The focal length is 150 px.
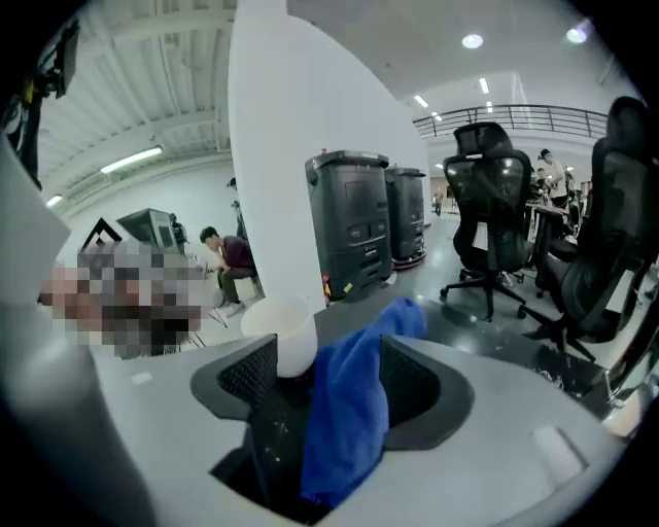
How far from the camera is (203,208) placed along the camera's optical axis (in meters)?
2.808

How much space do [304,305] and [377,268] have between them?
102.2 cm

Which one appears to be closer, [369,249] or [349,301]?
[349,301]

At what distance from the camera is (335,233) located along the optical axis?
2.996 ft

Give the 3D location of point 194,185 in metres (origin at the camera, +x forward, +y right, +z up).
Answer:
(2.578, -2.963, 1.653)

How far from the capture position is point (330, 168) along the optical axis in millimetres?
795

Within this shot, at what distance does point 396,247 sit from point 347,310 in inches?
55.25

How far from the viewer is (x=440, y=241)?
226.0cm

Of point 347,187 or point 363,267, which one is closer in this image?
point 347,187

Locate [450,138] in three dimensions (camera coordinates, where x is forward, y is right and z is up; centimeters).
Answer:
(339.2, 385.0, 388.9)

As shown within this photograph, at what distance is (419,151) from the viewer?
255.1cm

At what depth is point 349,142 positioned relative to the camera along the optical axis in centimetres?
133.1

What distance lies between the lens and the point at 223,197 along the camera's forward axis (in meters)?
3.023

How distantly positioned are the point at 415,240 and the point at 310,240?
53.25 inches

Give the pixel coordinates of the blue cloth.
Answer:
(348, 412)

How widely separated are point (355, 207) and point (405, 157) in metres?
2.158

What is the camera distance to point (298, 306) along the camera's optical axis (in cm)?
17.3

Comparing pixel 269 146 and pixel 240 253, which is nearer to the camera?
pixel 269 146
